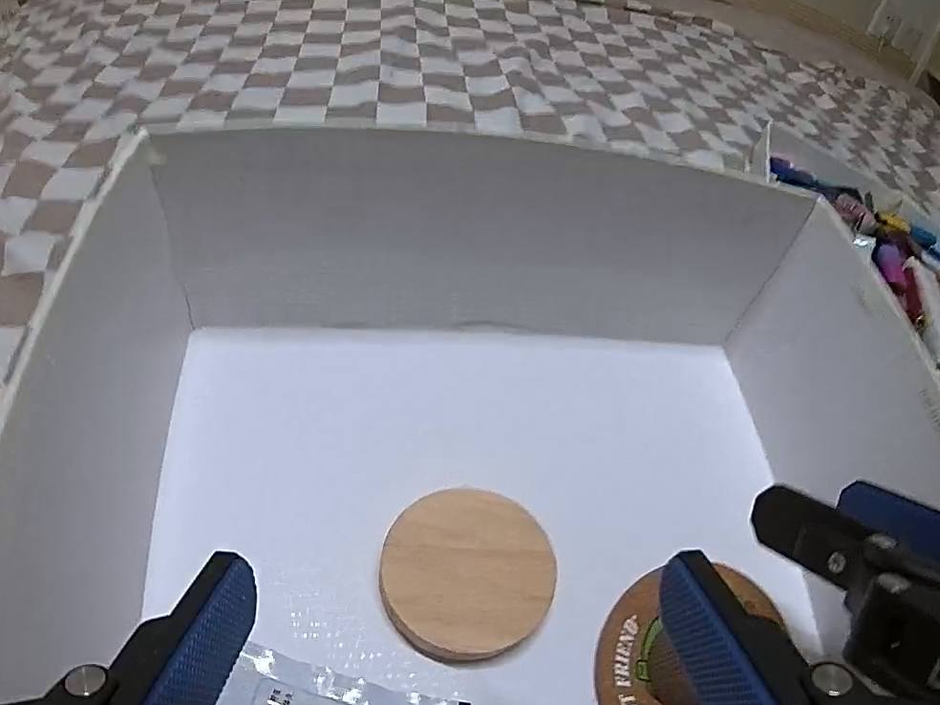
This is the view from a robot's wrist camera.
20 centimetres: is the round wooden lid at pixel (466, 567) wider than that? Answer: no
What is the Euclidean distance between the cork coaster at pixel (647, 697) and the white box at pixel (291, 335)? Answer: roughly 22.8 centimetres
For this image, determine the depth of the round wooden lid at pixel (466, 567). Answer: roughly 21.1 centimetres
